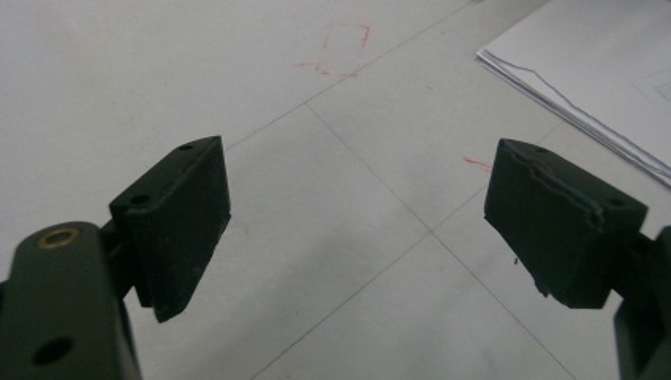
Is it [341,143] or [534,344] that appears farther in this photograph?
[341,143]

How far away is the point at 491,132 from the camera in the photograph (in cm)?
16.6

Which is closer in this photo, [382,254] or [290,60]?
[382,254]

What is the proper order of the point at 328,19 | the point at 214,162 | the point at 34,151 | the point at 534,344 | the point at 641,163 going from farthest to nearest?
the point at 328,19 → the point at 34,151 → the point at 641,163 → the point at 534,344 → the point at 214,162

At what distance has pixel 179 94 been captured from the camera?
188 millimetres

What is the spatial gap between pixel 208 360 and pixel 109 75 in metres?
0.169

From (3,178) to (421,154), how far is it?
0.203m

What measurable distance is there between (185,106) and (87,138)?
52 millimetres

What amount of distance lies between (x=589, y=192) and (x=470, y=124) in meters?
0.106

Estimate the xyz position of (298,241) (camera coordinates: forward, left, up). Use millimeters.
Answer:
(145, 16, -22)

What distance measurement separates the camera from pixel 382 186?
15.6cm

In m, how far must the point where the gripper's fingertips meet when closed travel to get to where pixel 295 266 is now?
0.053

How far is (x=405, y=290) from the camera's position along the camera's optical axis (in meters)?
0.134

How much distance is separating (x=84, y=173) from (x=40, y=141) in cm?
3.6

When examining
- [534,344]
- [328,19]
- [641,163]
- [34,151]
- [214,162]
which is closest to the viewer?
[214,162]

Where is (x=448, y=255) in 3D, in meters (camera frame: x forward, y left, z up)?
(0.140, -0.046, -0.027)

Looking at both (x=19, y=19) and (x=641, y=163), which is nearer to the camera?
(x=641, y=163)

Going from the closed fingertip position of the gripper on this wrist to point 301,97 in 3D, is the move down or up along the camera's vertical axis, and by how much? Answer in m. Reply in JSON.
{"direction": "up", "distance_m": 0.045}

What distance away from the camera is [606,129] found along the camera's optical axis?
0.159 m

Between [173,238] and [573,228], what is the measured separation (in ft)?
0.275

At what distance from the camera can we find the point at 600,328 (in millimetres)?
124

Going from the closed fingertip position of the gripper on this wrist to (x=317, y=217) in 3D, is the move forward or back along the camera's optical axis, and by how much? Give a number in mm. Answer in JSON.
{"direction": "forward", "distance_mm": 42}

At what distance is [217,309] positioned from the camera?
134 mm

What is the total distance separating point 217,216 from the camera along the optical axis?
9.7cm

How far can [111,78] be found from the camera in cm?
19.6

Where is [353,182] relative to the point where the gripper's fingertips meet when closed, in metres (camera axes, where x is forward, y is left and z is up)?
(0.050, -0.003, -0.001)

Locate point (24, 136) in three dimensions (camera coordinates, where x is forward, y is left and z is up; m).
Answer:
(0.178, 0.163, 0.028)
